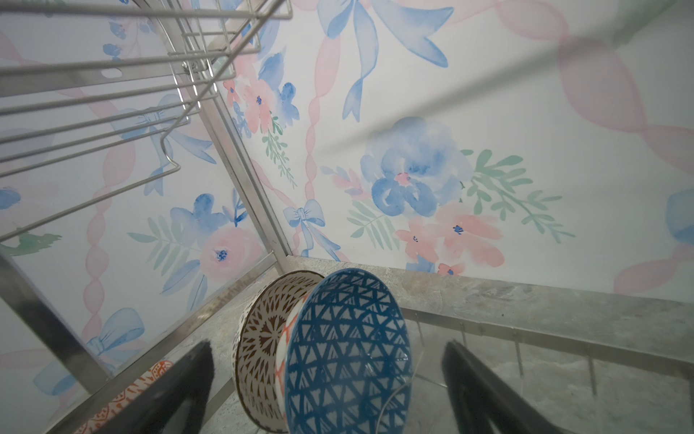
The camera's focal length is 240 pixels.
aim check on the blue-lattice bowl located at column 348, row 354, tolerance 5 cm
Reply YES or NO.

NO

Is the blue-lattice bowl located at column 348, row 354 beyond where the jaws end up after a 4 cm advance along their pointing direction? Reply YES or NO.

YES

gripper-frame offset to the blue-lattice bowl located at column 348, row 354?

right 1.9 cm, down 10.1 cm and forward 7.2 cm

